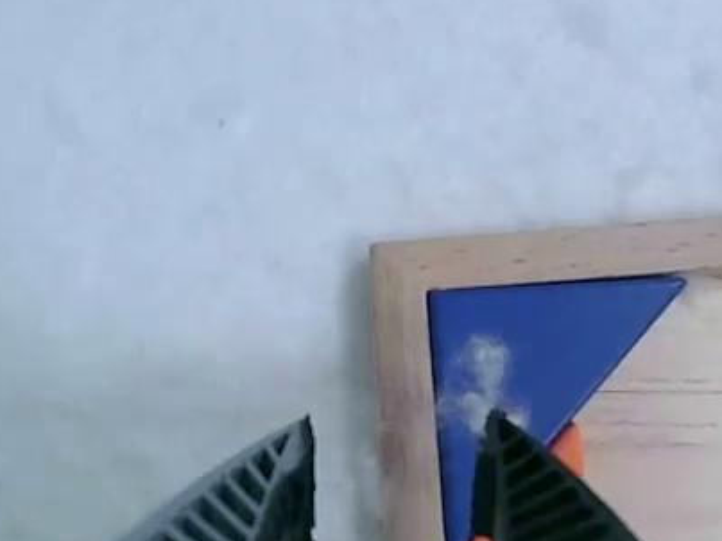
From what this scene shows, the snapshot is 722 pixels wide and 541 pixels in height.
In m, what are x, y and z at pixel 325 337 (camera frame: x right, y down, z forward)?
(-0.006, 0.012, 0.142)

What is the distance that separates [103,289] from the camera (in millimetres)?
143

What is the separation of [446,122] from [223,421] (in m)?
0.066

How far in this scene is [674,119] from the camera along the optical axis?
148 mm

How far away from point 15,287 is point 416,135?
0.076m

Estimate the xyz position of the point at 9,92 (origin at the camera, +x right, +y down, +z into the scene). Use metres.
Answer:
(-0.063, -0.032, 0.146)

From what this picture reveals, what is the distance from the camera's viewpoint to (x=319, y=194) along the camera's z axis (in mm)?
145

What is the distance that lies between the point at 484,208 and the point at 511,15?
0.036 m

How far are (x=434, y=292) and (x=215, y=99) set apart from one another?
2.08 inches

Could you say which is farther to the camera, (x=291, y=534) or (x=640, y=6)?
(x=640, y=6)

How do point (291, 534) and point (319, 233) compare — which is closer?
point (291, 534)

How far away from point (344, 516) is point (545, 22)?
0.311 feet

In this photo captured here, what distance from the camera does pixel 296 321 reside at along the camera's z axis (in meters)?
0.143

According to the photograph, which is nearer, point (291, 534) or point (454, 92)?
point (291, 534)

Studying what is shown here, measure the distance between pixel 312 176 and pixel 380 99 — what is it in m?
0.019

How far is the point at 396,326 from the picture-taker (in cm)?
13.5

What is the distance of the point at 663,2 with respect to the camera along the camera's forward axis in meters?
0.150

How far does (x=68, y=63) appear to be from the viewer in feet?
0.483

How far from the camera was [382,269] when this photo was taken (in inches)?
5.39

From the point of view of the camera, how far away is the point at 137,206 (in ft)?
0.474

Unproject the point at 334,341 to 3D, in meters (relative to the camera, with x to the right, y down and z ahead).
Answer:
(-0.005, 0.012, 0.142)
